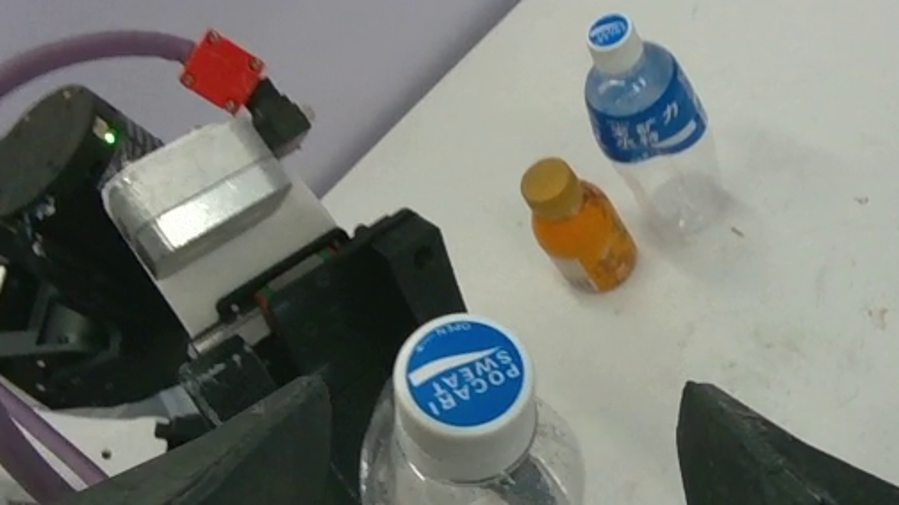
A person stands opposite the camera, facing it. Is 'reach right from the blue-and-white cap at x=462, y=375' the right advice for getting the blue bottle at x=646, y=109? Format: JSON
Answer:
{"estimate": "no"}
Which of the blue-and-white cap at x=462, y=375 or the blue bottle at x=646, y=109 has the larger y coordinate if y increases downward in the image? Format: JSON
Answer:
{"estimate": "the blue-and-white cap"}
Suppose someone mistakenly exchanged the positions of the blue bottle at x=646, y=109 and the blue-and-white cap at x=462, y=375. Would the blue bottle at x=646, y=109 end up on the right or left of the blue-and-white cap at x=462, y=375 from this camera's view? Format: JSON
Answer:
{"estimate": "left"}
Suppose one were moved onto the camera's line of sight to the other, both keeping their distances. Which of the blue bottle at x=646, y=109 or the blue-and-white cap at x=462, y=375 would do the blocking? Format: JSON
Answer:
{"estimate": "the blue-and-white cap"}
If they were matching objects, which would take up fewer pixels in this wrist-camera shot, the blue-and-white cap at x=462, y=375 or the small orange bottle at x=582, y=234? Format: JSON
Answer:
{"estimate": "the small orange bottle"}
